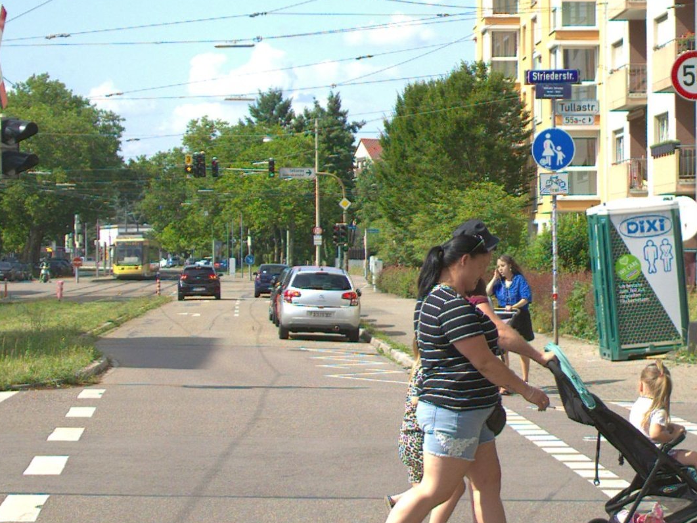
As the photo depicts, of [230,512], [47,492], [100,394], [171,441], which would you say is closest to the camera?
[230,512]

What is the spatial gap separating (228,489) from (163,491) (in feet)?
1.38

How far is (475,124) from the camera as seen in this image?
79473mm

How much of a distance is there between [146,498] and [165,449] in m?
3.75

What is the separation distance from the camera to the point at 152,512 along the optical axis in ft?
43.4

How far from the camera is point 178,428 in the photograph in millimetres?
20367

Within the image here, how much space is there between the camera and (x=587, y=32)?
74.9 metres

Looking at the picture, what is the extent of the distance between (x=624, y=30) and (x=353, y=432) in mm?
54679

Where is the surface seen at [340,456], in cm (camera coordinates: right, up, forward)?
(-6, -150, 1741)

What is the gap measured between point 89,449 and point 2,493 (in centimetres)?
340

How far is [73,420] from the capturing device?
20.8 m

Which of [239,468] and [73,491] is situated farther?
[239,468]

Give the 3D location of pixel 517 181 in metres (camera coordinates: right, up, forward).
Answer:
(5.98, 2.84, 79.80)

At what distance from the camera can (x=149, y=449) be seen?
17939 mm

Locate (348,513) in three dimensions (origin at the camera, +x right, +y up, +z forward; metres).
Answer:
(0.00, -1.50, 13.46)

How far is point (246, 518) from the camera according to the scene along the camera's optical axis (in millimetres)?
13048

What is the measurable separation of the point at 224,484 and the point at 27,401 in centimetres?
901

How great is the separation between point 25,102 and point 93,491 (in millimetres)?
13381

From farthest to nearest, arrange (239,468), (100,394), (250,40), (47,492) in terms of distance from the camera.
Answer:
1. (250,40)
2. (100,394)
3. (239,468)
4. (47,492)

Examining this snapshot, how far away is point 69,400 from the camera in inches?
945

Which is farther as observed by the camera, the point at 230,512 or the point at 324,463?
the point at 324,463

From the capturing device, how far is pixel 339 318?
46682 millimetres

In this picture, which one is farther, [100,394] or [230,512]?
[100,394]
